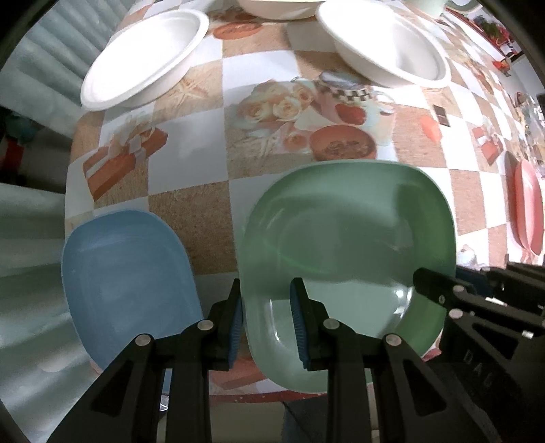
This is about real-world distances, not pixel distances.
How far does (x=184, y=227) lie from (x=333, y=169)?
0.110m

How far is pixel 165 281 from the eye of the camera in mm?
151

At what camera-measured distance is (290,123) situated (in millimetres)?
143

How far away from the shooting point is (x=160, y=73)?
123mm

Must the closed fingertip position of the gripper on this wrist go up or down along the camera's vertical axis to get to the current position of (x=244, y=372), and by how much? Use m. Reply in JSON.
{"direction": "down", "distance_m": 0.085}

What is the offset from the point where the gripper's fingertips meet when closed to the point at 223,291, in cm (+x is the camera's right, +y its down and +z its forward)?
(-3.3, 0.9, 1.8)

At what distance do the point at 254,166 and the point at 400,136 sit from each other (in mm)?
125

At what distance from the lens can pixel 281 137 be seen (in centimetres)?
14.4

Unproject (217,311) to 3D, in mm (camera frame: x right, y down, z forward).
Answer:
(-23, 36, 88)

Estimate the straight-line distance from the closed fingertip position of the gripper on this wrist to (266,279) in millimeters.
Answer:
5

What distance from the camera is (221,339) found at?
7.1cm

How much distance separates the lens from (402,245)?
0.139 m

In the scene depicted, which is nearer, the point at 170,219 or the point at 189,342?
the point at 189,342

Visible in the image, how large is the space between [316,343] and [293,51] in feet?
0.716

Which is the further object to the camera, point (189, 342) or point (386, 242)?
point (386, 242)

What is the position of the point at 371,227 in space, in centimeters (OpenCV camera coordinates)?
(7.3, -0.3, 13.8)

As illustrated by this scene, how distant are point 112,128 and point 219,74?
120 mm

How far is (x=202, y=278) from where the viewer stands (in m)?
0.149

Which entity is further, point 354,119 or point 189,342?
point 354,119

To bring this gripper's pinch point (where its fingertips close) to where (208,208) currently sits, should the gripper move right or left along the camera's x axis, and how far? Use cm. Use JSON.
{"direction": "left", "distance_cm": 4.2}

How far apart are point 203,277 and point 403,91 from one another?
24.3cm

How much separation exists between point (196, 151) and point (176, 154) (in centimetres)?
1.7

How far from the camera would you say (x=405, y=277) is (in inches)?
5.54

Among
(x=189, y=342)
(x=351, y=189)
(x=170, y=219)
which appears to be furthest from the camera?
(x=170, y=219)

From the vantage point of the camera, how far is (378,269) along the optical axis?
14.2cm

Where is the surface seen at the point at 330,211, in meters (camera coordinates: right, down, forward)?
(0.041, -0.014, 0.135)

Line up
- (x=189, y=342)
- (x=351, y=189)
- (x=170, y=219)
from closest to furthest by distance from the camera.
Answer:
1. (x=189, y=342)
2. (x=351, y=189)
3. (x=170, y=219)
